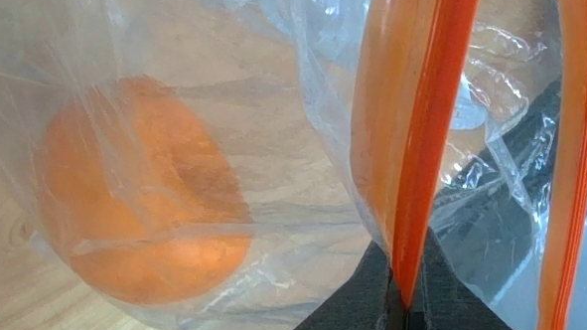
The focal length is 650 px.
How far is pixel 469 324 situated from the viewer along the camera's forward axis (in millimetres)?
87

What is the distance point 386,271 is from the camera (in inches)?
4.35

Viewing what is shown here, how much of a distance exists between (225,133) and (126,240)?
0.07 m

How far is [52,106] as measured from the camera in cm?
30.3

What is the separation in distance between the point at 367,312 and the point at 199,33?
0.25 meters

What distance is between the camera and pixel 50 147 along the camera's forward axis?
1.006ft

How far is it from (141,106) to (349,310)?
0.24 m

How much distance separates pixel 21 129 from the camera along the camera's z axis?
0.30 m

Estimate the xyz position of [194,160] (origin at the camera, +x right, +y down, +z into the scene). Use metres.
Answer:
(-0.047, -0.002, 0.336)

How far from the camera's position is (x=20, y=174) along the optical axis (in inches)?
11.91

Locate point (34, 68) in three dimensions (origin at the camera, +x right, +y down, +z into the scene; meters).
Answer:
(-0.107, -0.041, 0.296)

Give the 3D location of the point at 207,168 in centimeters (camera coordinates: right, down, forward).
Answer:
(-4.1, 0.2, 33.9)

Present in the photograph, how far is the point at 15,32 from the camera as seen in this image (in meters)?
0.29

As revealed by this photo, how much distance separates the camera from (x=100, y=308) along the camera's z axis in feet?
1.12

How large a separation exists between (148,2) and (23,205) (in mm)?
106

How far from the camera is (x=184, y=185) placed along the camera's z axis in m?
0.34

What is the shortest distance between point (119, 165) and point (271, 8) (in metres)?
0.10
